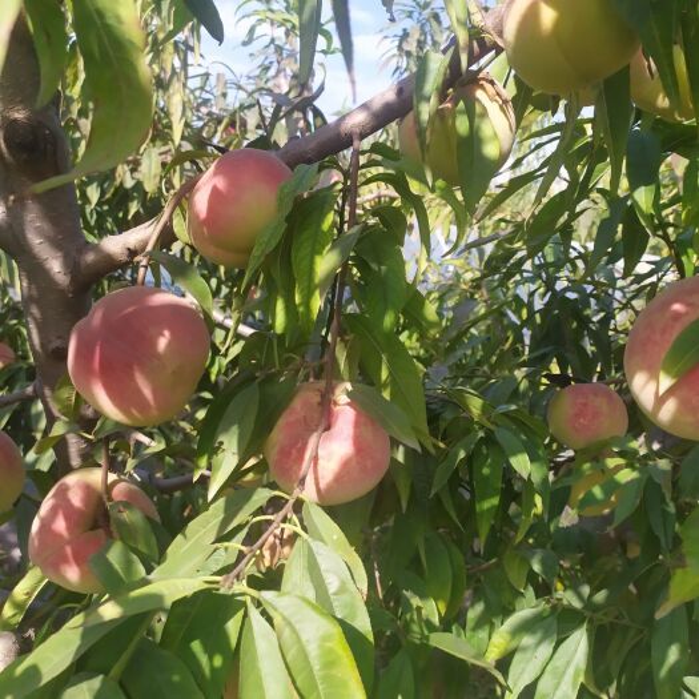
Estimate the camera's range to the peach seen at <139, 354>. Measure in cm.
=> Roughly 77.0cm.
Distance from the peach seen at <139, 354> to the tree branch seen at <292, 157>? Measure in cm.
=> Roughly 17.0cm.
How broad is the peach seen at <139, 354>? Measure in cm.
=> Roughly 8.3cm.
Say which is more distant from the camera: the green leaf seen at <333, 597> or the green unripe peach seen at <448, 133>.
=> The green unripe peach.
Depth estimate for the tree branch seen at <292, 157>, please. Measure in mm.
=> Roughly 835mm.
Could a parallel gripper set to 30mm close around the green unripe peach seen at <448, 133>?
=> No.
